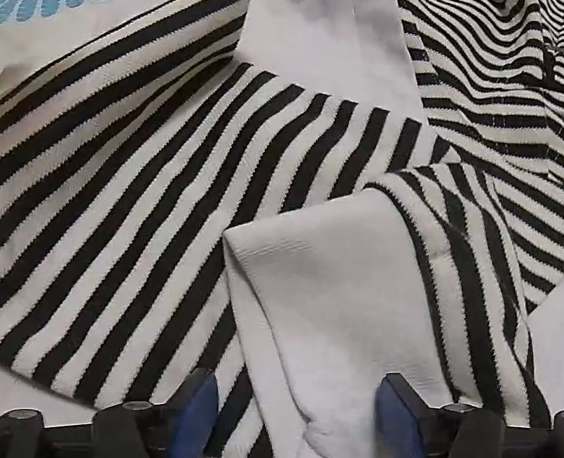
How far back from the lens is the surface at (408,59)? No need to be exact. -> 27 centimetres
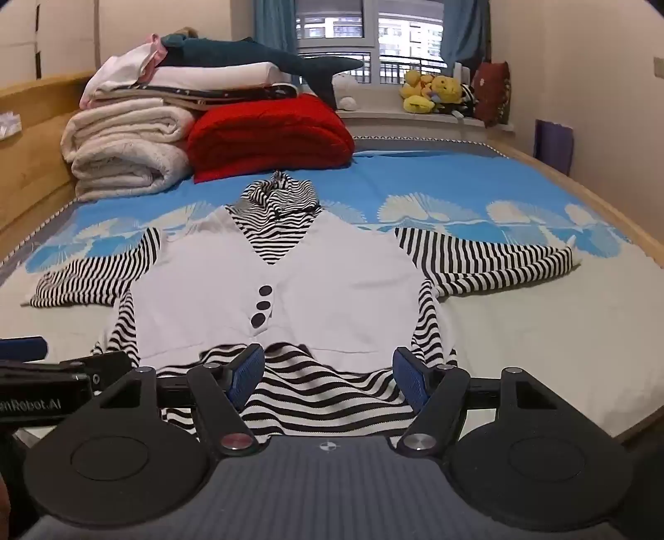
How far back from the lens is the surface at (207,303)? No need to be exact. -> 45 centimetres
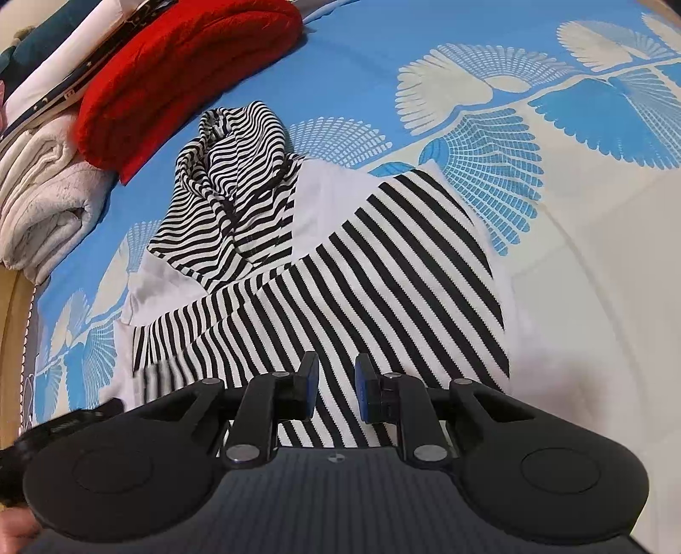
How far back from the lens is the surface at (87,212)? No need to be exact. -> 60 centimetres
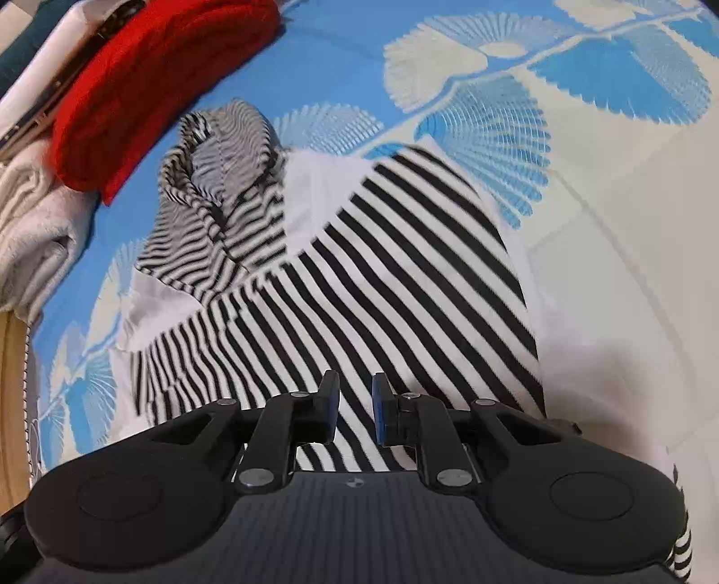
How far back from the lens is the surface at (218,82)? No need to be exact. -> 54 centimetres
